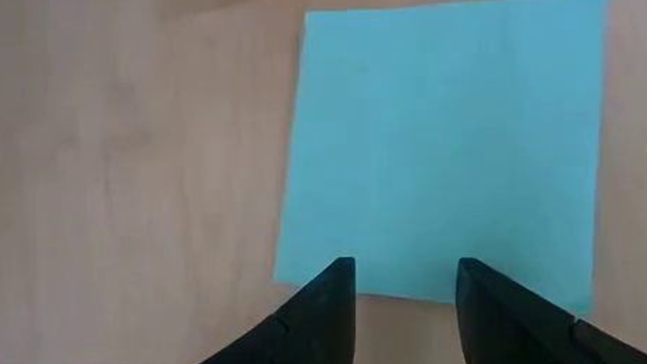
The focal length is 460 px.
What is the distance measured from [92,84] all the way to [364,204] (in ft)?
0.32

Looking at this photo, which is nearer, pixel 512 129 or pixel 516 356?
pixel 516 356

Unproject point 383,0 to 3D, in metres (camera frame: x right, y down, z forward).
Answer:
(0.018, -0.054, 0.139)

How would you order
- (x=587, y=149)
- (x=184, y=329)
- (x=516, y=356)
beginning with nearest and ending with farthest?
(x=516, y=356)
(x=587, y=149)
(x=184, y=329)

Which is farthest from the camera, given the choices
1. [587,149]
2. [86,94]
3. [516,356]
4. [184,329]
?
[86,94]

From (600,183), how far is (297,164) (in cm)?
8.0

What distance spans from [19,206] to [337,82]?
0.339 ft

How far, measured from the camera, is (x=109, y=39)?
152 millimetres

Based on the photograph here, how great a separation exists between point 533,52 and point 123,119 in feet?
0.39

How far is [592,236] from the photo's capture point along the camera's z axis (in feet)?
0.33

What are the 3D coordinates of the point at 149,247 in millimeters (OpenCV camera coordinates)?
(-49, 19, 134)

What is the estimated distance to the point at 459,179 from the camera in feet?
0.36

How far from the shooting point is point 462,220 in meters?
0.11

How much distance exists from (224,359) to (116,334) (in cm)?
8.5

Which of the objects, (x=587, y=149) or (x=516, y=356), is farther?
(x=587, y=149)

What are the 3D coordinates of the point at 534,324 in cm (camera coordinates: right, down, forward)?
(3.2, 2.1, 6.6)

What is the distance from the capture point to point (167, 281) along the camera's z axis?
0.13 m

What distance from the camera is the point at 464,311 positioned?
0.294 feet

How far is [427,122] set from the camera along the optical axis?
0.376 ft

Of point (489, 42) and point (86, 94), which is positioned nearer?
point (489, 42)

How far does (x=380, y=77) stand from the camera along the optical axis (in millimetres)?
122

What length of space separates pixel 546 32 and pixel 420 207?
0.176 feet

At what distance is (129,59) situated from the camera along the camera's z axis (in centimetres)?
14.9
